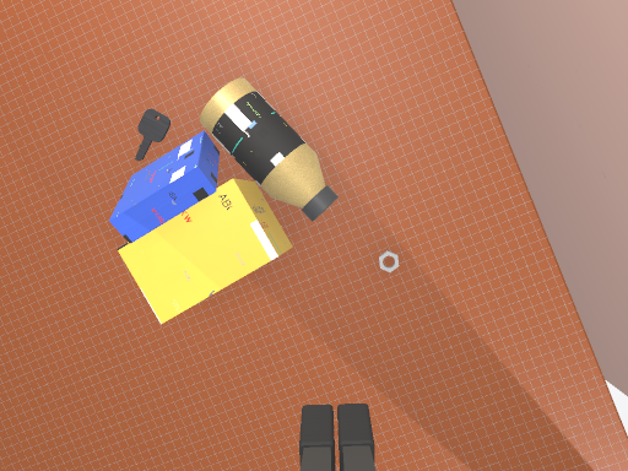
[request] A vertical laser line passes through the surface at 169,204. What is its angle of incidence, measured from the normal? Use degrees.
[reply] 27°
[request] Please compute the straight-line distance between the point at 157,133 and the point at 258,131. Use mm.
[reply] 112 millimeters
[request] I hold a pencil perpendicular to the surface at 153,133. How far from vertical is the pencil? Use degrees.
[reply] 1°
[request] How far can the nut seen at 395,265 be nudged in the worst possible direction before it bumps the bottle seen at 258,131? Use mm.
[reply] 61 millimeters
